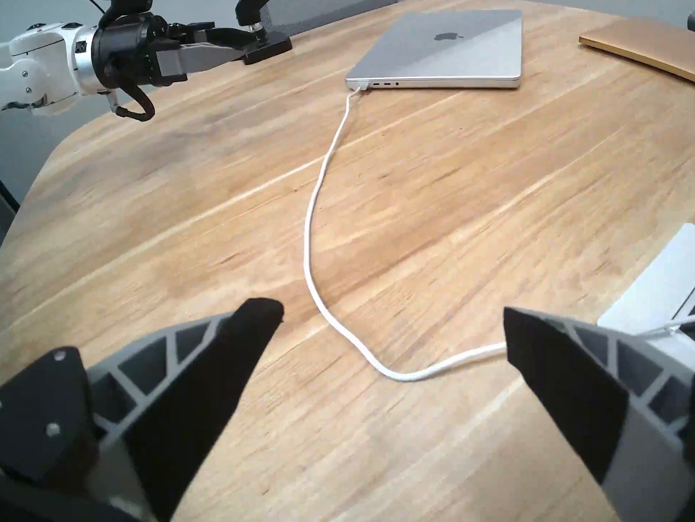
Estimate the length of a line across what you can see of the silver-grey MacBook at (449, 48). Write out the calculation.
Real span: about 21.6 cm
Edge pixels: (370, 50), (521, 48)
Apparent span = sqrt((521 - 370)^2 + (50 - 48)^2) = 151 px
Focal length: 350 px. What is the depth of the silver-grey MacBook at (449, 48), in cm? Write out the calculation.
Depth = focal length * real span / apparent span = 350 * 21.6 / 151 = 50.1 cm
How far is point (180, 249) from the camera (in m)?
0.28
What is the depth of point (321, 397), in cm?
17.9
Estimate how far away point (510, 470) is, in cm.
14.2
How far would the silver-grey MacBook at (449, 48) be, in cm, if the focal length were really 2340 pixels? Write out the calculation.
Depth = focal length * real span / apparent span = 2340 * 21.6 / 151 = 334.7 cm
